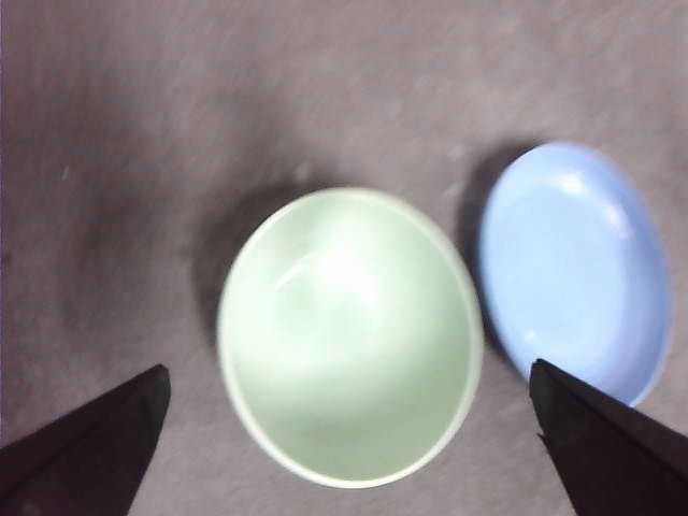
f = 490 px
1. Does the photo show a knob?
No
2. If I drew a straight line from the plate at (577, 272) to the point at (344, 431), how long would it be?
24 cm
3. Where along the depth axis is the whole bowl at (349, 337), counting from the camera?
28 cm
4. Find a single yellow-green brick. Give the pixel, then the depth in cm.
I can't find the single yellow-green brick in this picture.
